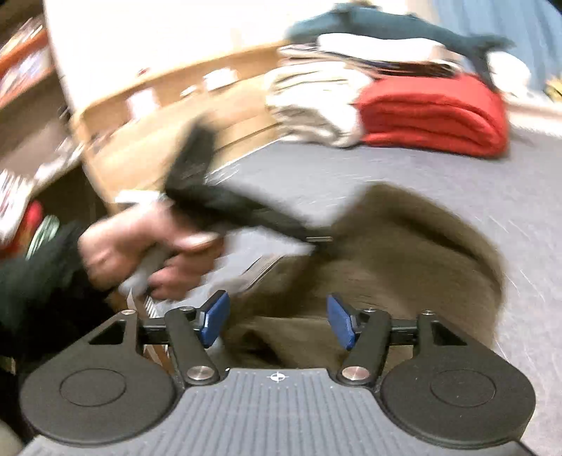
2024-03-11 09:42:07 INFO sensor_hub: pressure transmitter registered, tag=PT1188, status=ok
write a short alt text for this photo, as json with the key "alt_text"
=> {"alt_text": "a black gripper in front of a crumpled dark cloth on a grey surface, with folded fabrics in the background"}
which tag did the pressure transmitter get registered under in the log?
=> the pressure transmitter was registered under the tag PT1188.
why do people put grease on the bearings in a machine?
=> grease cuts down friction and wear so the bearings turn smoothly and last longer.
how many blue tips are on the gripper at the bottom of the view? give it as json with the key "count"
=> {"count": 2}
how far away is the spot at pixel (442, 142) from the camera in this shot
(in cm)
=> About 71.7 cm from the camera.
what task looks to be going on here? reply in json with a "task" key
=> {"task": "handling or folding cloth"}
